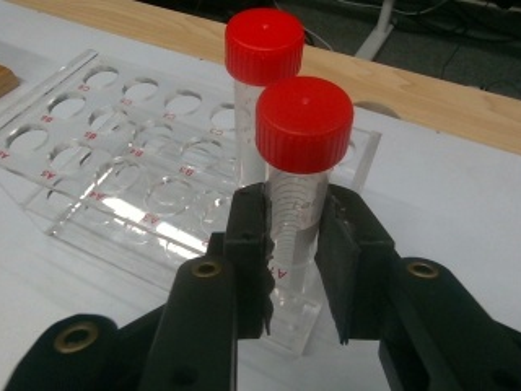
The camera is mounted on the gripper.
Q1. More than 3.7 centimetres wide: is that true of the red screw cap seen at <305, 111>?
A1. No.

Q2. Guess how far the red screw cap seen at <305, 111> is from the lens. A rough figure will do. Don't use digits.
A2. Six centimetres.

